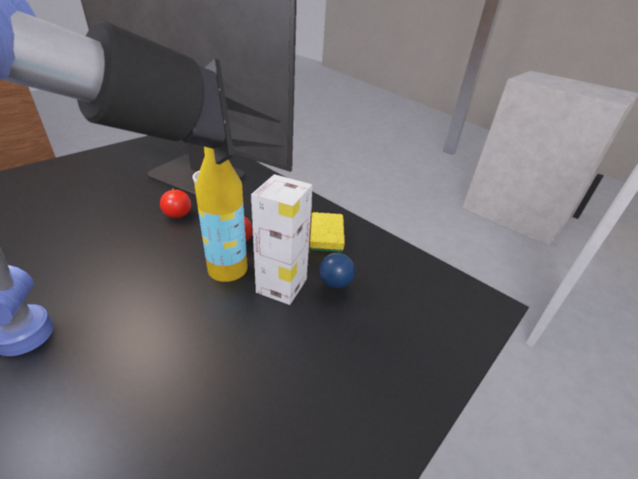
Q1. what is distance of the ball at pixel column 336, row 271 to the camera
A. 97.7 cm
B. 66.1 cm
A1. B

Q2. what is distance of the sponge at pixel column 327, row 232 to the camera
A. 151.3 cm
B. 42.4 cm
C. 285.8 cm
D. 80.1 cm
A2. D

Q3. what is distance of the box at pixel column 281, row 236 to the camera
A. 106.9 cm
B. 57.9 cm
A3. B

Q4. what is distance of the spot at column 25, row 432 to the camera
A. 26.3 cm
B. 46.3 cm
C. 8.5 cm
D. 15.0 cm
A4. B

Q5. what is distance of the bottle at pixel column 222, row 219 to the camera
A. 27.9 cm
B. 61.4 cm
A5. B

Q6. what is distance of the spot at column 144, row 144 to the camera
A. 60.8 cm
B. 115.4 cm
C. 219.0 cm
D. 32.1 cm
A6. B

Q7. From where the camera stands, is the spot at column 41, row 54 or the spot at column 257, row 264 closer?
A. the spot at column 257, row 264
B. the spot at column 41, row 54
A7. B

